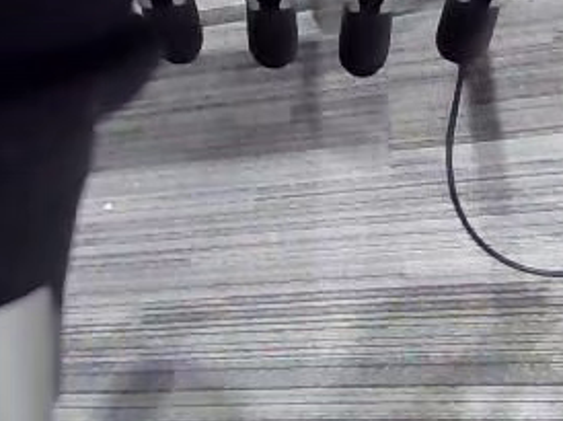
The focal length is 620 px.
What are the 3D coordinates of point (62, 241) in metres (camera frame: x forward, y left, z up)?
(0.068, 0.024, -0.003)

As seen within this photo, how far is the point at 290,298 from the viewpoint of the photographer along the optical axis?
638mm

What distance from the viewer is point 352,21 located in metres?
0.169

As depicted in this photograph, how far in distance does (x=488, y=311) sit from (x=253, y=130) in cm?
33.7

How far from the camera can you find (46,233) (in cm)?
6.5

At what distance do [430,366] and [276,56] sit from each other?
458 mm

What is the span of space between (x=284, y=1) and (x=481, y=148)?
547mm

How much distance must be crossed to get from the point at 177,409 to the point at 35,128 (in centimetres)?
59.7

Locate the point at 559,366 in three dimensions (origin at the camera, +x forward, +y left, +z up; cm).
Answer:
(54.6, -24.0, -13.4)

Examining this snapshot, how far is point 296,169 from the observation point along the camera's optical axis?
2.326ft

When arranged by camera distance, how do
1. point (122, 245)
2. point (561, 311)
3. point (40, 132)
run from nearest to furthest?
point (40, 132) → point (561, 311) → point (122, 245)

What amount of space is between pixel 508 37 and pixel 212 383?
50.5 centimetres

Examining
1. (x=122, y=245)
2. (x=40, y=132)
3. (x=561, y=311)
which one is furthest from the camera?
(x=122, y=245)

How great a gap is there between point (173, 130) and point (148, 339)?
267 millimetres

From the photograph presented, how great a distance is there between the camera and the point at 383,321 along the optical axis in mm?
604

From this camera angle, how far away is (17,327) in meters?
0.068

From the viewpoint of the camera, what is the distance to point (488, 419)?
541 millimetres

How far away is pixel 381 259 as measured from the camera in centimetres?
63.2

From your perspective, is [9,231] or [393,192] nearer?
[9,231]

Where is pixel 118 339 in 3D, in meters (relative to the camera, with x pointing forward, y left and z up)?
(0.664, 0.172, -0.136)

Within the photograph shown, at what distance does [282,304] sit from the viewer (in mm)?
636

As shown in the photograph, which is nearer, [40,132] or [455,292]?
[40,132]

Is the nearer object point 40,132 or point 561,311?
point 40,132
